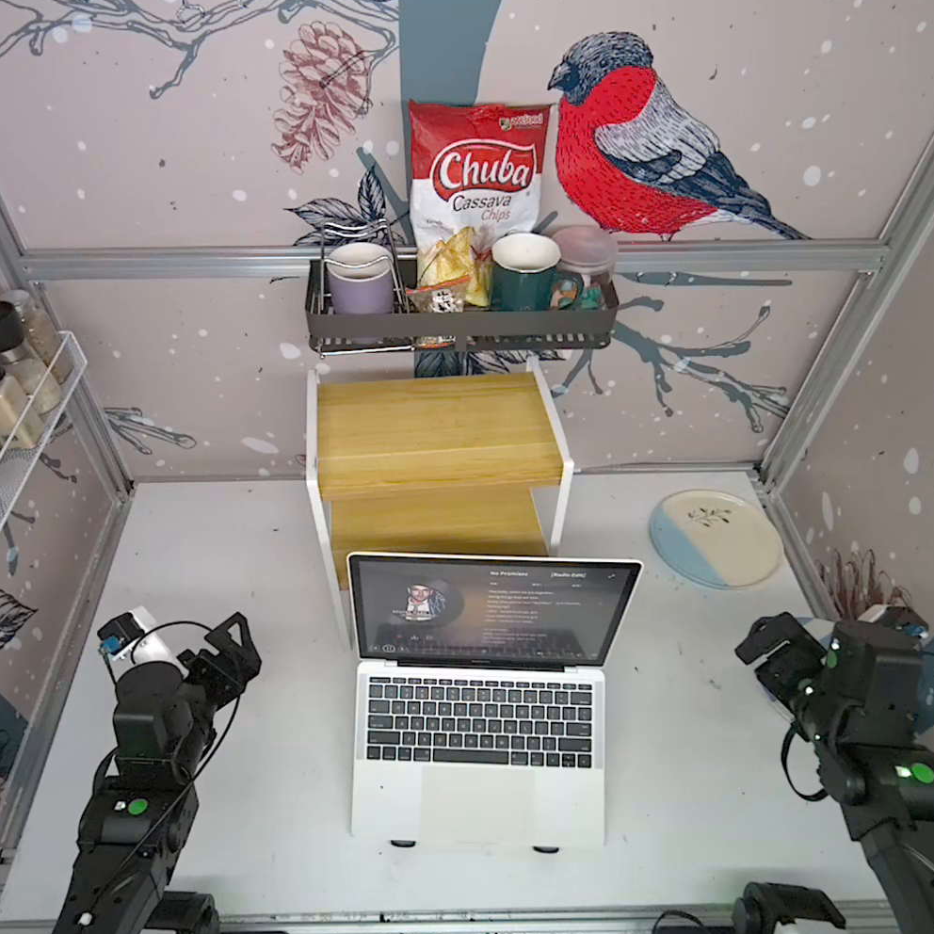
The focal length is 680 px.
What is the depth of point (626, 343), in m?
1.11
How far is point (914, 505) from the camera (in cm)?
93.1
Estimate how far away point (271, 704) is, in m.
0.96
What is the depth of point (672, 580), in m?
1.09
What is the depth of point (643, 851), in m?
0.84
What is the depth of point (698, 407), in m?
1.21
